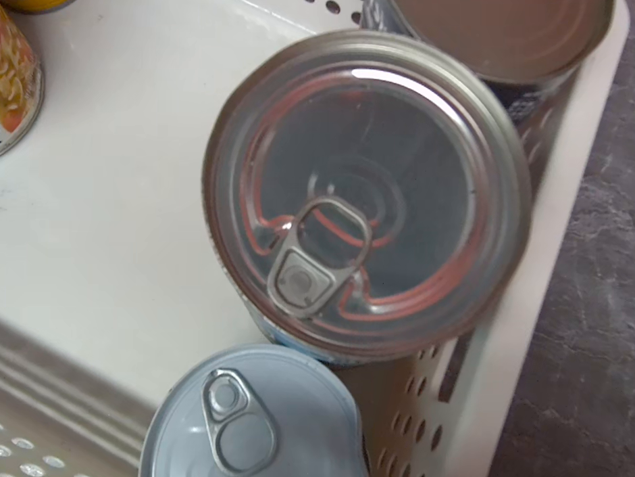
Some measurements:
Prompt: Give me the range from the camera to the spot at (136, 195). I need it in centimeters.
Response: 23.0 centimeters

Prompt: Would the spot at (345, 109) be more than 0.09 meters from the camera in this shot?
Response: Yep

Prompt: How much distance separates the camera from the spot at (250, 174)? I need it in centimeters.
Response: 12.2 centimeters

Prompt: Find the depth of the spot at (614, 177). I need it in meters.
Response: 0.252 meters

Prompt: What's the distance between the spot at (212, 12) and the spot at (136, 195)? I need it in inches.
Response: 4.3 inches

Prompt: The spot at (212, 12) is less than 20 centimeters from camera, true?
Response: Nope

